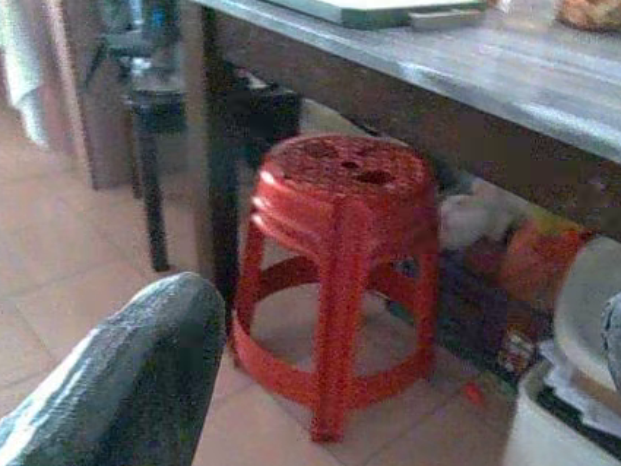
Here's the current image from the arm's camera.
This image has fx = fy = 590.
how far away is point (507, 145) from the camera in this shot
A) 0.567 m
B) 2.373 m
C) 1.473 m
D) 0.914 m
A
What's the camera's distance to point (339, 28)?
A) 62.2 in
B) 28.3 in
B
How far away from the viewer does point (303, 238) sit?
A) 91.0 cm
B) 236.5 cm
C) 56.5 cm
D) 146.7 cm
A
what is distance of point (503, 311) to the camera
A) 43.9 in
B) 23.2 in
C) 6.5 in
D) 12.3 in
A
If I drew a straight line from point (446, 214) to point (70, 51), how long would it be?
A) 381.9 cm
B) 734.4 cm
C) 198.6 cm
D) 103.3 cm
D
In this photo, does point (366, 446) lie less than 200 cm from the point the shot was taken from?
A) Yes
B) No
A
